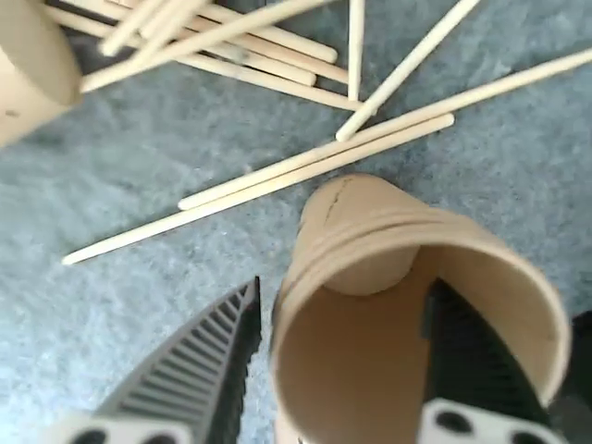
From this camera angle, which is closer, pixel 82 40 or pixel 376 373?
pixel 376 373

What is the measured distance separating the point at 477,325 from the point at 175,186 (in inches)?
5.67

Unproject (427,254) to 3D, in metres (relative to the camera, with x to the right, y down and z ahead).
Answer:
(0.058, 0.014, 0.182)

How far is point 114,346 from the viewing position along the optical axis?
22.8cm

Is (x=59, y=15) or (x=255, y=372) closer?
(x=59, y=15)

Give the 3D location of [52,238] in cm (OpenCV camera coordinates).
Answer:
(-11.9, 0.8, 20.6)

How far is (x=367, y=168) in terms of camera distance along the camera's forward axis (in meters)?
0.19

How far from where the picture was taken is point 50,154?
0.625 ft

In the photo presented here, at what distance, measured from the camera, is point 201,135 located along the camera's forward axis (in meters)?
0.19

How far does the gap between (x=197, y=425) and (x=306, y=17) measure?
0.15 metres

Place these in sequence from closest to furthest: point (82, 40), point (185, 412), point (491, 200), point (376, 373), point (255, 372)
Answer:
point (185, 412), point (376, 373), point (82, 40), point (491, 200), point (255, 372)

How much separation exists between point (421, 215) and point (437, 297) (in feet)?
0.08

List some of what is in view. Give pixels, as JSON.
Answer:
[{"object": "paper cup", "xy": [361, 232]}]

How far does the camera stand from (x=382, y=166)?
0.19 meters

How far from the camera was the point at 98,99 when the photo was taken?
182 mm

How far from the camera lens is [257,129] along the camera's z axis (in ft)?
0.61

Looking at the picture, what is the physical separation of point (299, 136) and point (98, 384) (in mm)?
180

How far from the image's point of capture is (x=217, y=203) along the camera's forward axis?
0.19 meters
